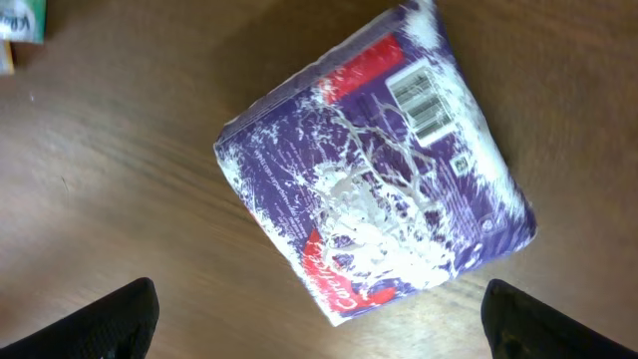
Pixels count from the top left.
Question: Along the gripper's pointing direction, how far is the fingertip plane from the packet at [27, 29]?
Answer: About 15.5 centimetres

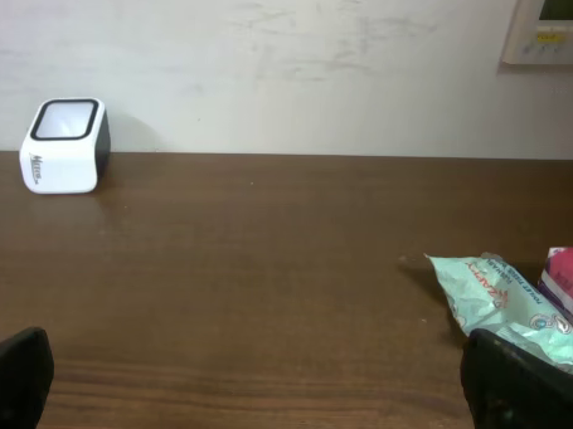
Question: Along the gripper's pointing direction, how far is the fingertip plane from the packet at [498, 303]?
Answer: About 16.9 centimetres

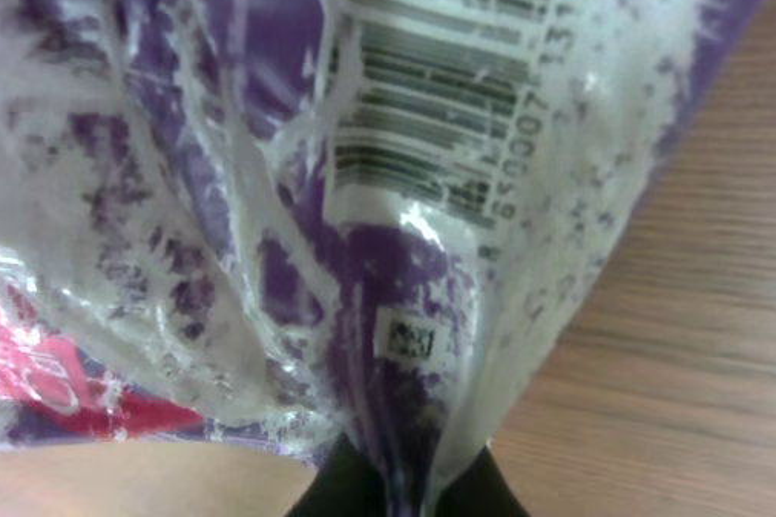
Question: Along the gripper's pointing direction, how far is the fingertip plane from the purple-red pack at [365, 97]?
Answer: About 2.7 centimetres

